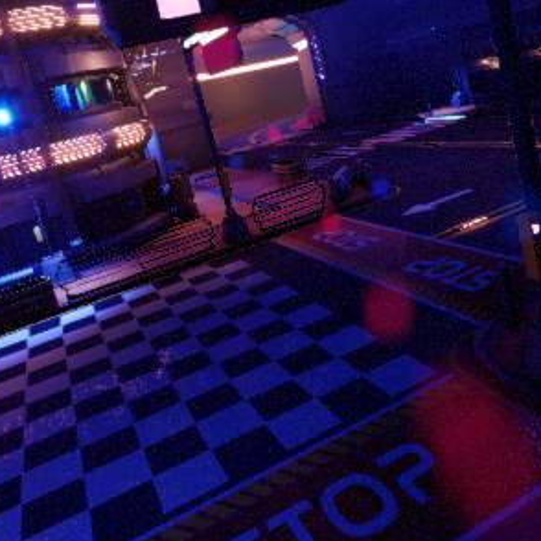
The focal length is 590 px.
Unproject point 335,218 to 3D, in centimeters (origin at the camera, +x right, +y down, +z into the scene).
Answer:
(235, -197, 2078)

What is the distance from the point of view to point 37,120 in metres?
20.5

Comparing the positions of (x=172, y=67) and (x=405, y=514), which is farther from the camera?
(x=172, y=67)

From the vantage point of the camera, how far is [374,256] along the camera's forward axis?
15.9 meters

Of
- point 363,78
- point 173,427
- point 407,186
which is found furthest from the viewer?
point 363,78

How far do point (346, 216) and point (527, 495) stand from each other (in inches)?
566

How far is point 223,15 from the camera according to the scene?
5562mm

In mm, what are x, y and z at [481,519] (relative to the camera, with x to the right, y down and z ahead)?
(2321, 2645, 6872)

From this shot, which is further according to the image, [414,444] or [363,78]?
[363,78]

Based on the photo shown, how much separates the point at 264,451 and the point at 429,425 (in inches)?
95.1

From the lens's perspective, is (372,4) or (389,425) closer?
(389,425)

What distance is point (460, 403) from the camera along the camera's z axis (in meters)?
8.86

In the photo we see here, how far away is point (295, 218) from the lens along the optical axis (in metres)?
21.1

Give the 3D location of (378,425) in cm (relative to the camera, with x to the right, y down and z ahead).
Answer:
(158, 216, 894)

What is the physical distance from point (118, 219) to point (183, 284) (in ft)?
22.9

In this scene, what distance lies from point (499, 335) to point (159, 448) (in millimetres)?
5804

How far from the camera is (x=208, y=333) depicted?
45.6ft

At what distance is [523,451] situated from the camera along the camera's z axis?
7.62m

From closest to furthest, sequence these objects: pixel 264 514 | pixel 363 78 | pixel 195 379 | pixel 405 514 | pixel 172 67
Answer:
pixel 405 514, pixel 264 514, pixel 195 379, pixel 172 67, pixel 363 78

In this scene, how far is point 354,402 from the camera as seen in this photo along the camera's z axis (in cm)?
968

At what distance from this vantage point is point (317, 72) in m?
52.0

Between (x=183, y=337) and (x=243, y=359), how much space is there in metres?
2.45

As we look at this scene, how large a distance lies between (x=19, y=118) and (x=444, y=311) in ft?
54.9
